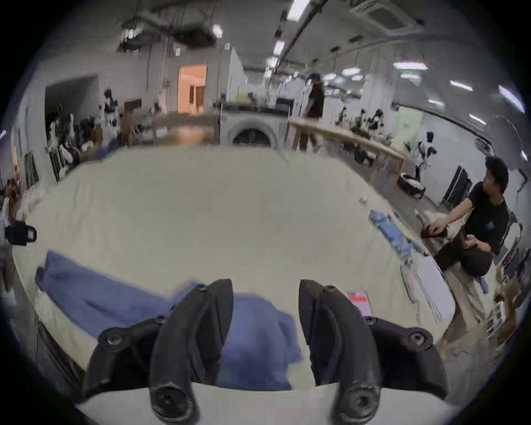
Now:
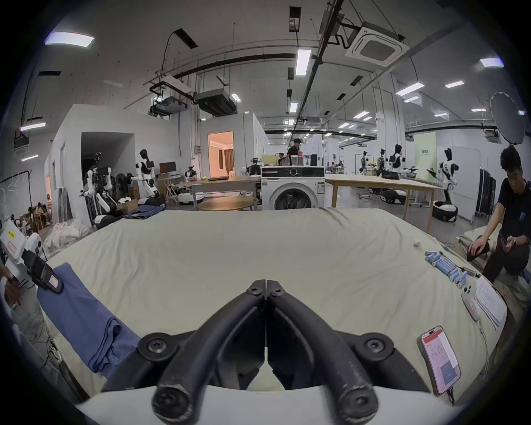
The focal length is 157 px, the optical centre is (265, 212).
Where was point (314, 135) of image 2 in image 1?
[297, 81]
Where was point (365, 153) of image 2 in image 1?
[345, 109]
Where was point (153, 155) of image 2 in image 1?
[117, 94]
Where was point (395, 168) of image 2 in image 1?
[370, 130]
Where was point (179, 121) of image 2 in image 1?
[150, 55]
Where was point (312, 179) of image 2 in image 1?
[274, 119]
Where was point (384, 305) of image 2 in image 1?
[302, 248]
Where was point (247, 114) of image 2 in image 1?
[226, 49]
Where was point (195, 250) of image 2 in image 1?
[139, 183]
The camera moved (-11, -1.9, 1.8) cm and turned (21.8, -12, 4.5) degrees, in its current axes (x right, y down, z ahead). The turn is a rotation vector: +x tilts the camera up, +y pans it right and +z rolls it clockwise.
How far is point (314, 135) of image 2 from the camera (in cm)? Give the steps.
Match in image 1: (297, 81)
Lens distortion: too large to triangulate
Depth by eye ≈ 700.0 cm
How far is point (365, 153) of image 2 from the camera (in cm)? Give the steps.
Match in image 1: (345, 109)
Lens distortion: too large to triangulate
Depth by eye ≈ 532.1 cm
